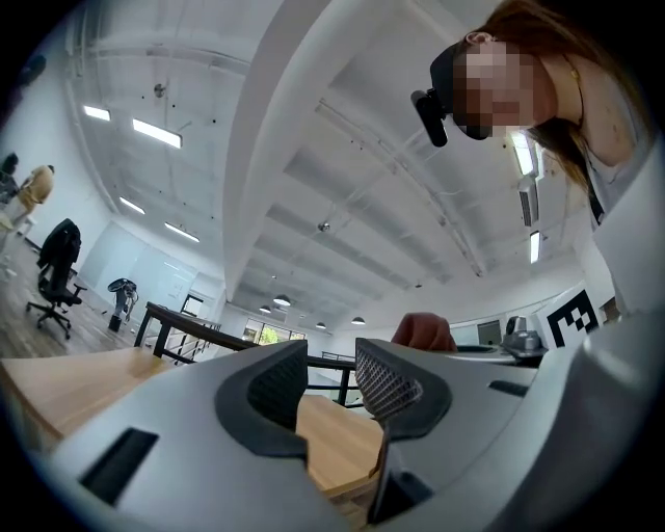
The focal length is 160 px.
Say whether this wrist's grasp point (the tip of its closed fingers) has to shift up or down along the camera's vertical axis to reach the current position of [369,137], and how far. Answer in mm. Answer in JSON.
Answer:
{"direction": "up", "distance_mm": 1952}

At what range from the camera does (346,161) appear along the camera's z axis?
2.484 m

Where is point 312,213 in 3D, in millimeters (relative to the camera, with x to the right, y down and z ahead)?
(-497, -1249, 3747)

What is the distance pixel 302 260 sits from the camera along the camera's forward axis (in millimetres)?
5494

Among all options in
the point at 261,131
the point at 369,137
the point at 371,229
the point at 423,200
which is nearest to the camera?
the point at 261,131

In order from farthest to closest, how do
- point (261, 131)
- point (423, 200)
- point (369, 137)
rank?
1. point (423, 200)
2. point (369, 137)
3. point (261, 131)

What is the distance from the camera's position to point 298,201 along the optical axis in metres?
3.471

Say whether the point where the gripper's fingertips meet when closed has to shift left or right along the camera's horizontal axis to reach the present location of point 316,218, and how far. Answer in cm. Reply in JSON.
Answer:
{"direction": "left", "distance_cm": 41.5}

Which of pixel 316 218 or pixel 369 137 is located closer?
pixel 369 137

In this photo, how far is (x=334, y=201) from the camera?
10.838ft

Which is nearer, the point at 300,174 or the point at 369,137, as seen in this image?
the point at 369,137

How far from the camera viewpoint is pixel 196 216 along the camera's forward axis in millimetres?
4433

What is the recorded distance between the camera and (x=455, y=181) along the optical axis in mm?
2217

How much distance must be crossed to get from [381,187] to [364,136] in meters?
1.067

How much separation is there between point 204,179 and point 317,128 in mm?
3304

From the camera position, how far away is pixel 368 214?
11.329 ft

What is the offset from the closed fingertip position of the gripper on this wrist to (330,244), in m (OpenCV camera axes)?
(-0.053, -0.621, 4.401)

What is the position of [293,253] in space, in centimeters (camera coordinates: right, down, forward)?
(-133.0, -38.8, 528.1)

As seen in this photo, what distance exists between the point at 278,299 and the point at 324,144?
14.361ft

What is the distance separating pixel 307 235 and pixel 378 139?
296.4 centimetres

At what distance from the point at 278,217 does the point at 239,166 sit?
9.765 ft

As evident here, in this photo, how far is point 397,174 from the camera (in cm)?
234.9

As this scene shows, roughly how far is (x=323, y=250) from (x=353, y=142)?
3239 mm

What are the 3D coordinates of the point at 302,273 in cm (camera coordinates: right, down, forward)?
(-114.1, 36.5, 599.8)

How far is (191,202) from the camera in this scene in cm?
385.8

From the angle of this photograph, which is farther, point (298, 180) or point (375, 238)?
point (375, 238)

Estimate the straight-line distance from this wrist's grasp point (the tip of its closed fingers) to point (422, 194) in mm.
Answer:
3257
